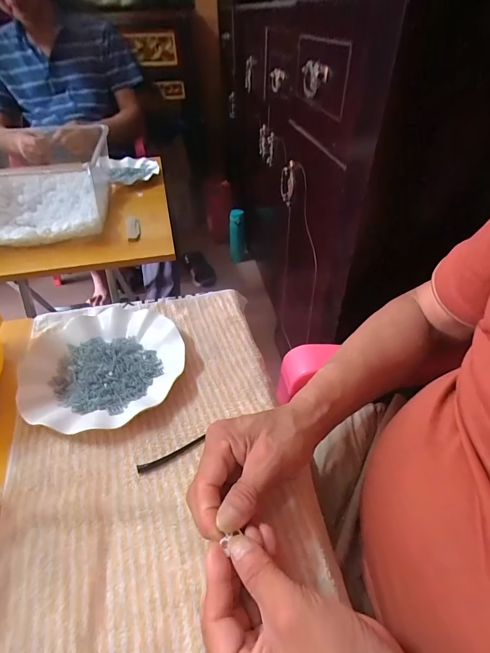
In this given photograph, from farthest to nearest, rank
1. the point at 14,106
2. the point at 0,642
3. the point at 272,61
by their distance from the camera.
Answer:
the point at 14,106
the point at 272,61
the point at 0,642

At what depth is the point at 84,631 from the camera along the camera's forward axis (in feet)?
0.816

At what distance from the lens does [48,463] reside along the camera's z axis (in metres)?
0.343

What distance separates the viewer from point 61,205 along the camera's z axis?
743 millimetres

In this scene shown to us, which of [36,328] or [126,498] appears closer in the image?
[126,498]

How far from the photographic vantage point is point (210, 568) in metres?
0.226

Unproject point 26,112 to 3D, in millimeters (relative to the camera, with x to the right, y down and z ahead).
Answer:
(-734, -720, 1163)

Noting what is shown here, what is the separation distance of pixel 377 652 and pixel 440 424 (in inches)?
6.28

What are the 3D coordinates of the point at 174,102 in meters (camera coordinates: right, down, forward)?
(-0.316, -1.001, 1.548)

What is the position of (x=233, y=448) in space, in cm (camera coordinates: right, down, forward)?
(-0.9, 9.7, 27.4)

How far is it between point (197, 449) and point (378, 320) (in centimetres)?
24.7

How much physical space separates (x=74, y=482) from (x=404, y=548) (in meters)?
0.289

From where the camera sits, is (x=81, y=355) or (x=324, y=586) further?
(x=81, y=355)

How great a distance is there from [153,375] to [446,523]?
0.307 m

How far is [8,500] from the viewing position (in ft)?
1.026

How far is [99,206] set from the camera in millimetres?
713

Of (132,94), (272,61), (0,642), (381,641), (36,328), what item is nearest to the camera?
(381,641)

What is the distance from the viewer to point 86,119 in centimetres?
121.5

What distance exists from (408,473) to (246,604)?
151mm

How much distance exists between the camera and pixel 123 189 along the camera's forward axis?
33.34 inches

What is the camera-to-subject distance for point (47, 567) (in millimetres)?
279

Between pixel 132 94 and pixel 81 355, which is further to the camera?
pixel 132 94

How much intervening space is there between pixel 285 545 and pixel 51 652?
0.179 metres
